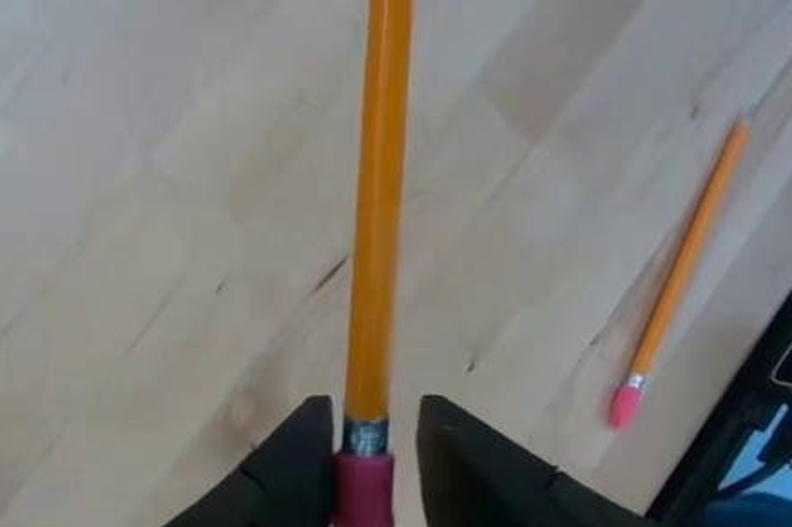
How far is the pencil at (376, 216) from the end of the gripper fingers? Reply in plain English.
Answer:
Looks like 42 mm.
